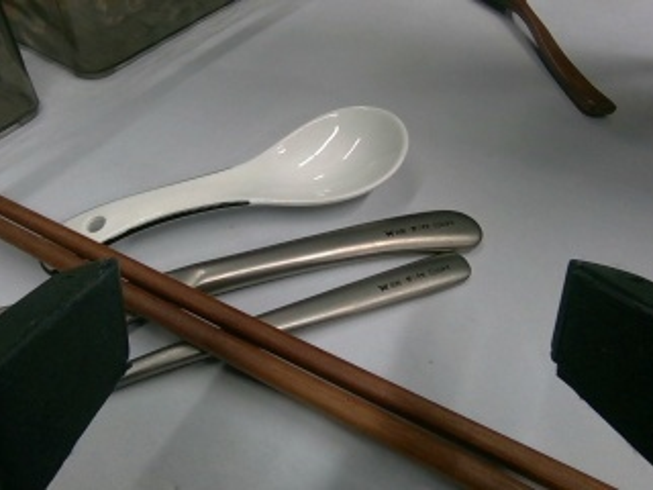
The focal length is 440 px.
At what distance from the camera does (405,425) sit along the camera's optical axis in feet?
0.38

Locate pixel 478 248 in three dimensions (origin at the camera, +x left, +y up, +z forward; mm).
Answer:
(-57, -1, 172)

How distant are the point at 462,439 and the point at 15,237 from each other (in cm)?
13.7

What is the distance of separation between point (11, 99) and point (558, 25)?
1.079 ft

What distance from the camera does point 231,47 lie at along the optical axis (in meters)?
0.23

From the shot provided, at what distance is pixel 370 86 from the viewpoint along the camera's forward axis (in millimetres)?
227

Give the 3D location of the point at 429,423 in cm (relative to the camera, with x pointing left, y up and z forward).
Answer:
(-2.7, -4.6, 11.6)

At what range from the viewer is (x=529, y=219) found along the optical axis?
18.7 centimetres

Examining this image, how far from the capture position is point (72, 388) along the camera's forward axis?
0.07 meters

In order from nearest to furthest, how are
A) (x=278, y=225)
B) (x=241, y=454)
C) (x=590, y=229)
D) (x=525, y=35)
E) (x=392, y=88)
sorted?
(x=241, y=454), (x=278, y=225), (x=590, y=229), (x=392, y=88), (x=525, y=35)

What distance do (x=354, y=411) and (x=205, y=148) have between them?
120 mm

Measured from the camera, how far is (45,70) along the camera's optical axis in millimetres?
194

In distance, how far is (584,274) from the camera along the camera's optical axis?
0.254 ft

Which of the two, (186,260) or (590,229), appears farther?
(590,229)

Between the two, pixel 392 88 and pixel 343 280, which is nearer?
pixel 343 280

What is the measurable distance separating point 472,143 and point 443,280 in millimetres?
87

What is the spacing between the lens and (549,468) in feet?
0.38

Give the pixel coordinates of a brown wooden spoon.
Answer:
[560, 62]

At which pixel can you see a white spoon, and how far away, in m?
(317, 158), 0.169 m
